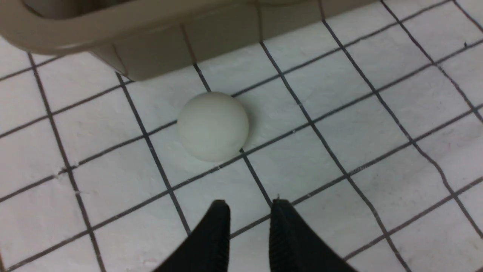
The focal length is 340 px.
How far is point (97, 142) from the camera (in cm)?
21.2
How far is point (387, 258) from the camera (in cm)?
19.0
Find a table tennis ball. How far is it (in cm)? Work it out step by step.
Pixel: (212, 118)
Edge pixels: (177, 127), (248, 127)
Span in pixels = 248 − 177 = 71 px
Real span ≈ 4.0 cm
Depth = focal length × real span ÷ span in pixels = 340 × 4.0 ÷ 71 = 19.2 cm
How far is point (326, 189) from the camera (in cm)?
20.4
